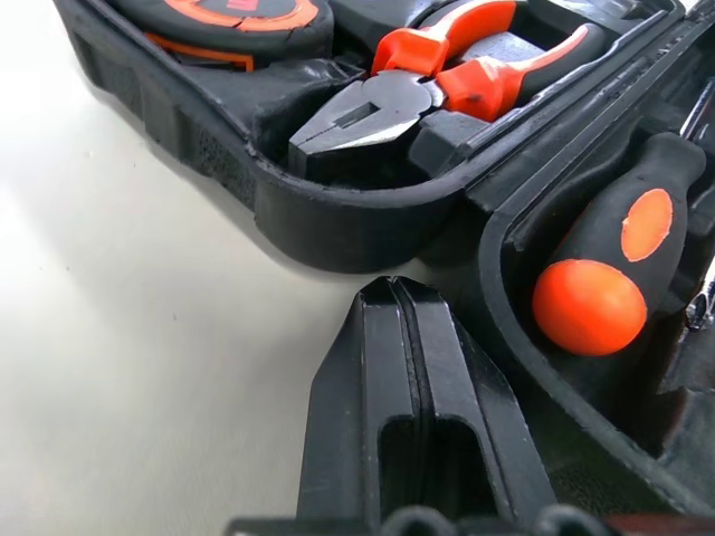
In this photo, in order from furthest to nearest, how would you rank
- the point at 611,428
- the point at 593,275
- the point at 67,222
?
the point at 67,222 > the point at 593,275 > the point at 611,428

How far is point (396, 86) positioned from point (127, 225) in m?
0.074

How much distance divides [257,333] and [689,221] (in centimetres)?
11.7

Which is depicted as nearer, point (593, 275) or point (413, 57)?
point (593, 275)

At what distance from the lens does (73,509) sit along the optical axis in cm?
7.3

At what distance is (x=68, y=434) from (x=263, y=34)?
0.100 m

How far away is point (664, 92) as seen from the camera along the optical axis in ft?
0.439

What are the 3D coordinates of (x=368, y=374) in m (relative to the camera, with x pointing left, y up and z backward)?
(-0.001, -0.014, -0.062)

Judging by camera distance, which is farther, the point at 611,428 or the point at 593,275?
the point at 593,275

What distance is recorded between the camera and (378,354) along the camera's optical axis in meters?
0.066

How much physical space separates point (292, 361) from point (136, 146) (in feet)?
0.250

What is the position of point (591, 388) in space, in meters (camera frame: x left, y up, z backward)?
(-0.049, -0.025, -0.093)

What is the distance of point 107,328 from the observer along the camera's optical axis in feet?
0.299

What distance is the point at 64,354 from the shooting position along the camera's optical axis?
87mm

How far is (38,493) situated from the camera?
73mm

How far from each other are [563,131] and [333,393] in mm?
81

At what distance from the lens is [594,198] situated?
0.340 feet

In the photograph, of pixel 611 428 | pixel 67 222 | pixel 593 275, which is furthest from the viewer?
pixel 67 222

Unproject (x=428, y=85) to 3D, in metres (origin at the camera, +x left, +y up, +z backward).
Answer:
(-0.018, 0.047, -0.111)

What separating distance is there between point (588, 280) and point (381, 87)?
0.065 metres

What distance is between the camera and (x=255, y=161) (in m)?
0.081

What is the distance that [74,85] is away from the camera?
131 millimetres
